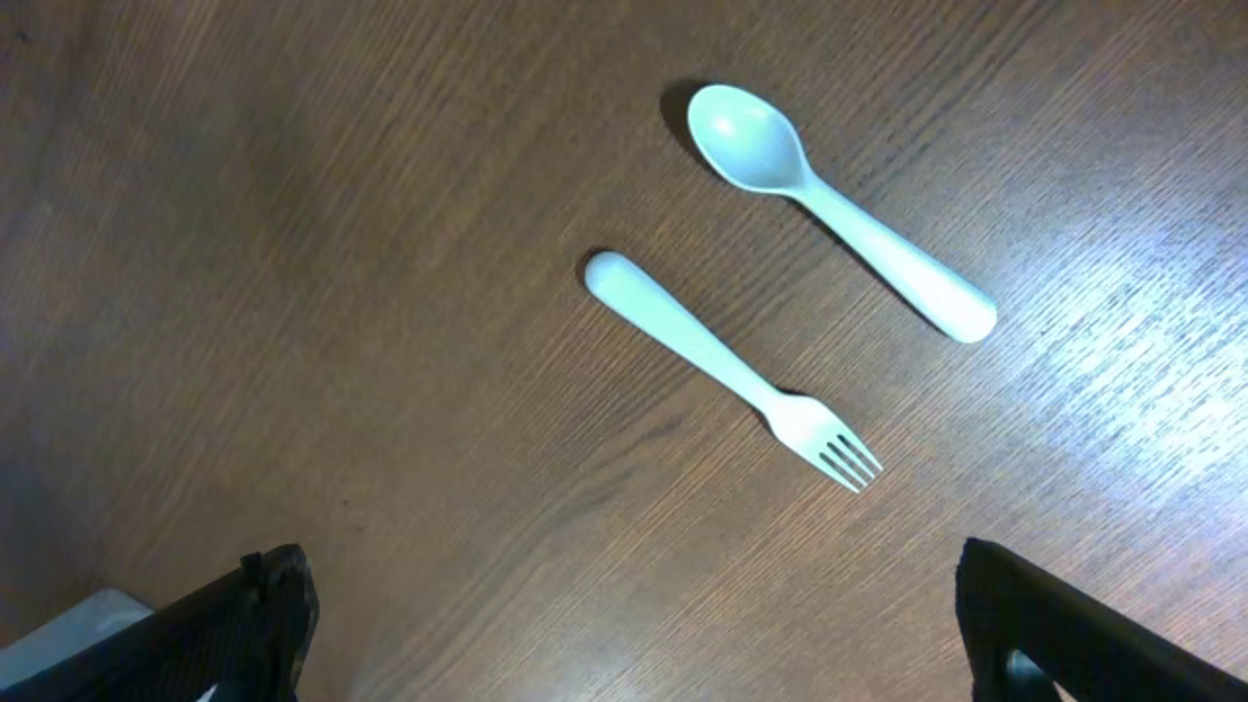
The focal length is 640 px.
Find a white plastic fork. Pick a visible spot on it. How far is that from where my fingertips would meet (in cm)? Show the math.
Where the fingertips would meet: pixel (617, 581), depth ~ 9.5 cm
White plastic fork: pixel (804, 422), depth ~ 29.2 cm
Ahead = object depth - fingertip depth = 29.2 - 9.5 = 19.7 cm
Right of the fingertips ~ 8.6 cm
Down from the fingertips ~ -0.1 cm
Distance = sqrt(ahead**2 + right**2 + down**2) = sqrt(19.7**2 + 8.6**2 + (-0.1)**2) = 21.5 cm
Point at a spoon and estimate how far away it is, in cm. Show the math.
Position in the image: (743, 129)
Edges: (693, 101), (993, 325)
Size in pixels = sqrt((993 - 693)**2 + (325 - 101)**2) = 374 px
True size ~ 16.0 cm
Depth = focal length * true size / size in pixels = 640 * 16.0 / 374 = 27.4 cm
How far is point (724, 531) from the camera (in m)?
0.32
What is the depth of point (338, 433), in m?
0.33
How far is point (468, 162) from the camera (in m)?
0.28
